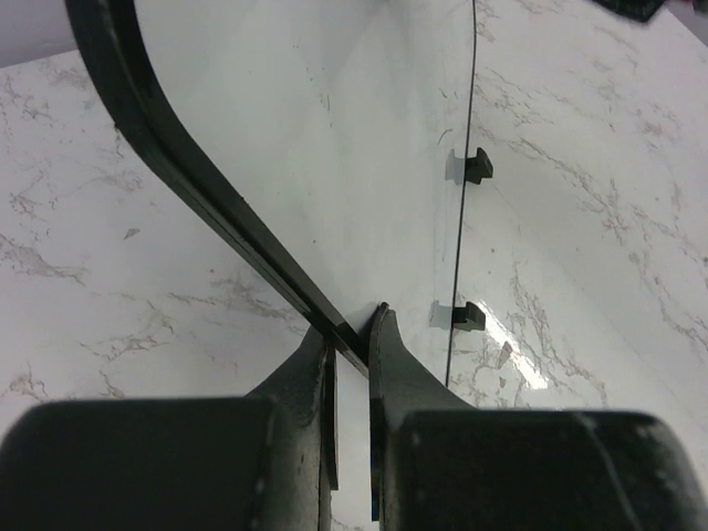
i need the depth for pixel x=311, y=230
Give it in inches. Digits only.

3.9

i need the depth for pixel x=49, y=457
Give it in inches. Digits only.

1.2

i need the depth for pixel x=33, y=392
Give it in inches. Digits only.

9.9

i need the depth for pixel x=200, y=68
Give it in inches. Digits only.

2.5

